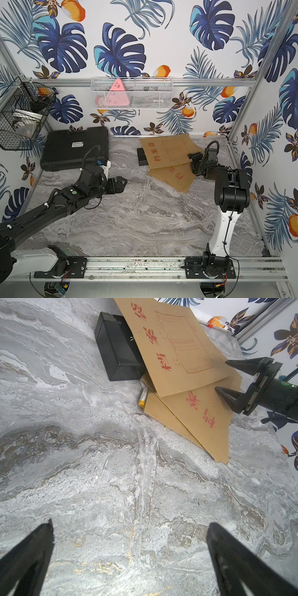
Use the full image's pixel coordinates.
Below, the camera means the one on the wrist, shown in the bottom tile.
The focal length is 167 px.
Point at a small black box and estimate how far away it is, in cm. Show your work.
Position in the image: (117, 352)
Edge pixels: (99, 352), (135, 340)
Size in the image = √((135 − 99)² + (352 − 340)²) = 38 px
Real size ≈ 6.8 cm
Distance from the camera = focal length × real size ÷ size in the image = 167 × 6.8 ÷ 38 = 29.9 cm
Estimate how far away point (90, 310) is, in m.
0.33
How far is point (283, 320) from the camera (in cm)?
56.8
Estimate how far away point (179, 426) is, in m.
0.34
